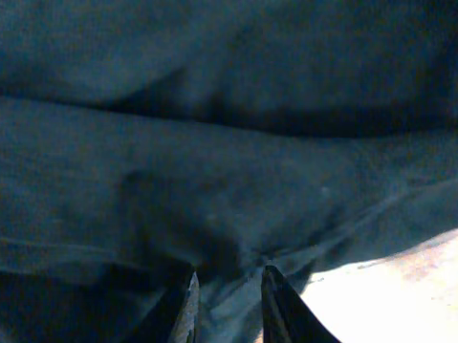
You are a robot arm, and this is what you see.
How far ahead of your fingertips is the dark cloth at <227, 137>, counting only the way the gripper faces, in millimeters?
It's 41 millimeters.
